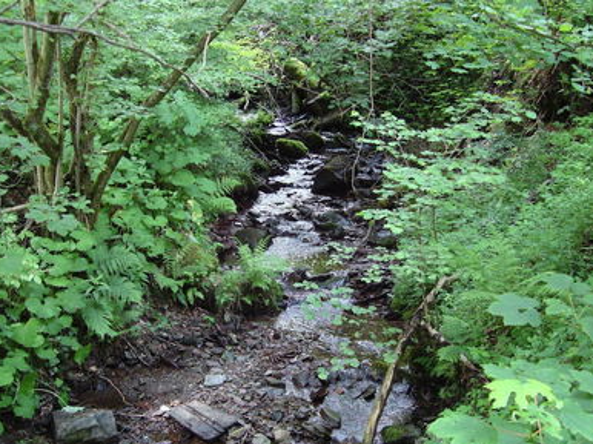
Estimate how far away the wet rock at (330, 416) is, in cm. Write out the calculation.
Endpoints: (323, 406), (338, 428)
True size ≈ 28.1 cm
Size in pixels = sqrt((338 - 323)^2 + (428 - 406)^2) = 27 px
Focal length ≈ 510 px
Depth = focal length * true size / size in pixels = 510 * 28.1 / 27 = 530.8 cm
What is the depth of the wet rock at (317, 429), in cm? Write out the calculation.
Endpoints: (302, 428), (333, 428)
True size ≈ 31.2 cm
Size in pixels = 333 - 302 = 31 px
Depth = focal length * true size / size in pixels = 510 * 31.2 / 31 = 513.3 cm
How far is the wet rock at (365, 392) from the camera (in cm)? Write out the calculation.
Endpoints: (355, 398), (375, 385)
True size ≈ 28.4 cm
Size in pixels = sqrt((375 - 355)^2 + (398 - 385)^2) = 24 px
Depth = focal length * true size / size in pixels = 510 * 28.4 / 24 = 603.5 cm
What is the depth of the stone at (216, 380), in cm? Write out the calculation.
Endpoints: (203, 379), (227, 379)
True size ≈ 27.7 cm
Size in pixels = 227 - 203 = 24 px
Depth = focal length * true size / size in pixels = 510 * 27.7 / 24 = 588.6 cm
